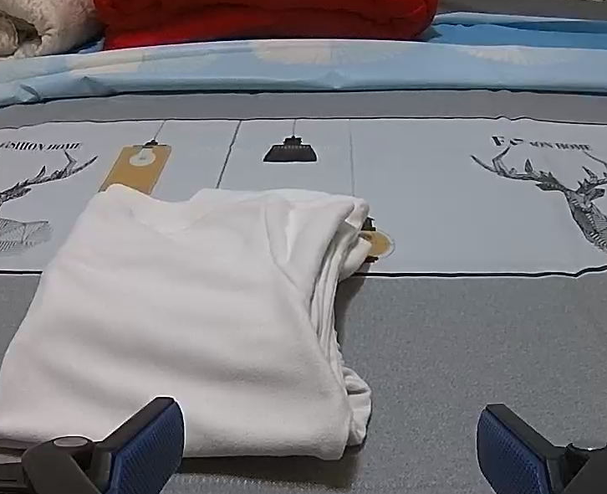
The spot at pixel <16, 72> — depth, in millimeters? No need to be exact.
about 911 mm
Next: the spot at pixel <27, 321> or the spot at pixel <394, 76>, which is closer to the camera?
the spot at pixel <27, 321>
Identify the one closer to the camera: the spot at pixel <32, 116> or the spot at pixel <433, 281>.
the spot at pixel <433, 281>
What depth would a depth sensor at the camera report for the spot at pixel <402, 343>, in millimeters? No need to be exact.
about 425 mm
